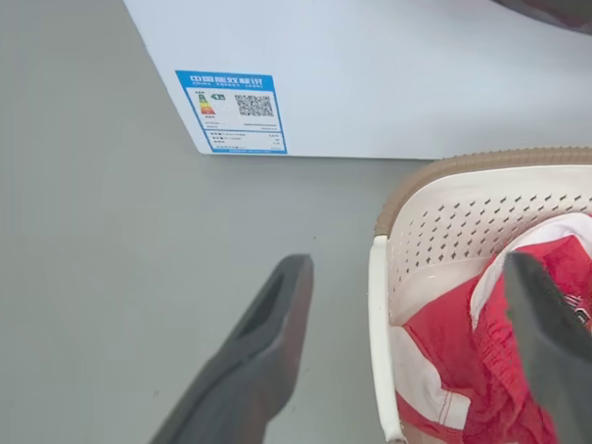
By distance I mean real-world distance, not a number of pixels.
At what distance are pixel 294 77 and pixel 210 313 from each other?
215mm

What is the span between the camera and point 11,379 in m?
0.448

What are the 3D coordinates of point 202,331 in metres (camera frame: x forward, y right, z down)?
(0.444, -0.077, 0.093)

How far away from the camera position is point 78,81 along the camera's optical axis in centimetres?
55.7

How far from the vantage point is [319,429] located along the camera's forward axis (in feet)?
1.322

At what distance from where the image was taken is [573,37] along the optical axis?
0.286m

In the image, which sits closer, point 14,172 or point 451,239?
point 451,239

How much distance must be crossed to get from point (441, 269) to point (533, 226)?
0.293ft

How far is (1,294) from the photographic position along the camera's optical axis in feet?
1.568

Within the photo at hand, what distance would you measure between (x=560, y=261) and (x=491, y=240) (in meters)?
0.063

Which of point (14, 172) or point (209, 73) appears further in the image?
point (14, 172)

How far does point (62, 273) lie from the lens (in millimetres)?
479

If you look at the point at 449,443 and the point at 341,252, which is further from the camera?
the point at 341,252

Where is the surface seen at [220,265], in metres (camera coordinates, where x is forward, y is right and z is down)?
(0.464, -0.065, 0.039)

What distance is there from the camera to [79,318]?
0.461 metres

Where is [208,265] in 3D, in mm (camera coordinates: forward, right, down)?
(465, -75, 39)

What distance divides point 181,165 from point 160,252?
89 millimetres

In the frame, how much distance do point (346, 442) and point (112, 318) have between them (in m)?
0.224

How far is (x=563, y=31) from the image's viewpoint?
284 millimetres

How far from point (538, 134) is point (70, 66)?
0.488 m

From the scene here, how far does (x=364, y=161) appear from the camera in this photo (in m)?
0.488
